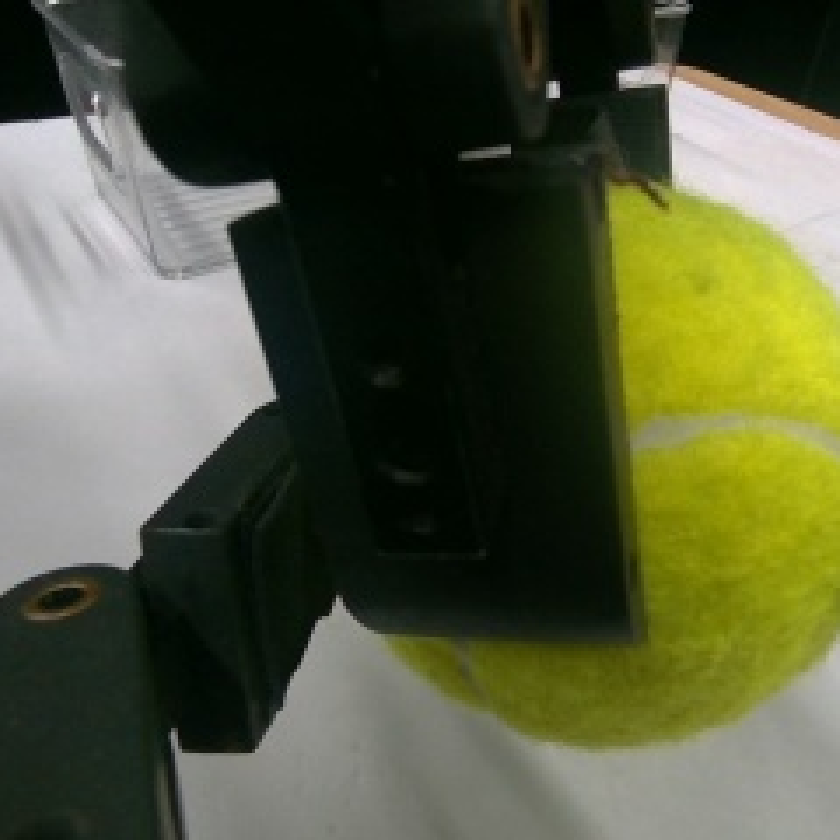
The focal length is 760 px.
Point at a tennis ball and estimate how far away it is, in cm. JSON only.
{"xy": [757, 411], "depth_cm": 6.2}
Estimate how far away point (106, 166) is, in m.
0.274
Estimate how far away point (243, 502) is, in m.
0.069
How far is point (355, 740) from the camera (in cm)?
14.4
